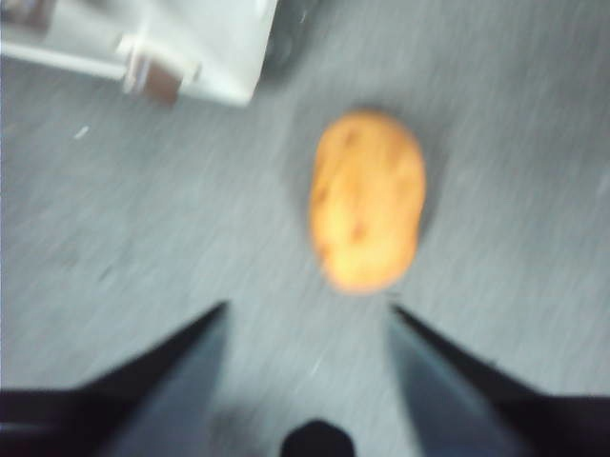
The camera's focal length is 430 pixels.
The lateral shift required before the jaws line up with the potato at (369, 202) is 1.2 in to the right.
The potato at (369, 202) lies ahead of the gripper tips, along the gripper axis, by 3.7 in.
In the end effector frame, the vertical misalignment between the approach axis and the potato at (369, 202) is 0.2 in up.
